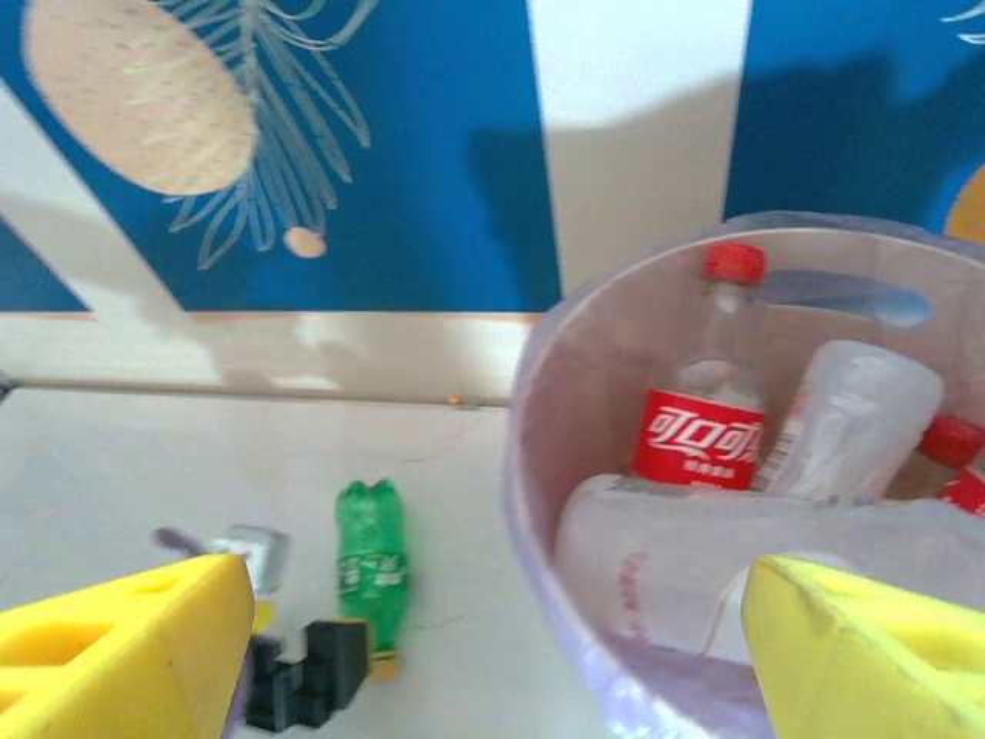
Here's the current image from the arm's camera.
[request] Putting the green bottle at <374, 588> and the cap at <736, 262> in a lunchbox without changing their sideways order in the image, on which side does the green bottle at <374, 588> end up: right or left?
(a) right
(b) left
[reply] (b)
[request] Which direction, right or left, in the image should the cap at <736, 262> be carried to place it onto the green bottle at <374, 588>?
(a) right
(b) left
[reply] (b)
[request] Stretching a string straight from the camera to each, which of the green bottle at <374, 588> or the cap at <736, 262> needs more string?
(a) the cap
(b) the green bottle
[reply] (b)
